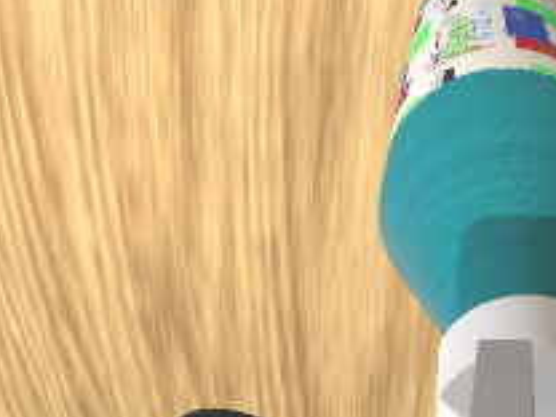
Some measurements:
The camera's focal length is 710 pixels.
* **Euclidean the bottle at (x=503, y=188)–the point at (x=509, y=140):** 1.2 cm.
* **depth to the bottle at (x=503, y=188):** 12.8 cm.
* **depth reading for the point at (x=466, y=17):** 19.6 cm.
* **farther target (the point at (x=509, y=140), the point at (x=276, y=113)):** The point at (x=276, y=113).
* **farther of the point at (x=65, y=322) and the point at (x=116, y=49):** The point at (x=65, y=322).
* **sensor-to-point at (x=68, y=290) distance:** 39.4 cm.
